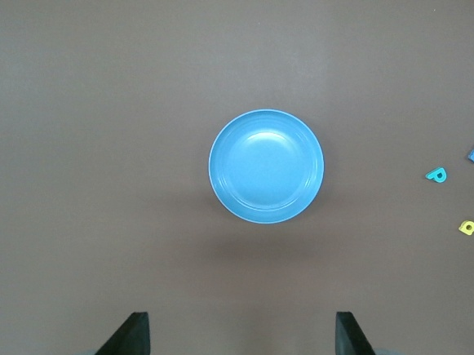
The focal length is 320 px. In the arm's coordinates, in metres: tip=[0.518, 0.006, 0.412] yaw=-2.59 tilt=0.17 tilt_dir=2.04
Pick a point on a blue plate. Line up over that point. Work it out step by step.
Blue plate: at (266, 166)
Going straight down, the gripper lands at: (260, 174)
Gap right in the image ≈ 0.010 m
Gap up in the image ≈ 0.013 m
Image right, in the arm's axes = (cos(yaw), sin(yaw)) = (cos(-2.59), sin(-2.59)) = (-0.852, -0.524)
Image up, in the arm's axes = (-sin(yaw), cos(yaw)) = (0.524, -0.852)
Move = gap right × image right + gap up × image up = 0.010 × (-0.852, -0.524) + 0.013 × (0.524, -0.852) = (-0.002, -0.016) m
Goal = tip + move = (0.518, 0.006) + (-0.002, -0.016) = (0.516, -0.010) m
Length of the move = √((-0.002)² + (-0.016)²) = 0.016 m
Lined up to begin with (within 0.02 m)? 0.016 < 0.02, so yes
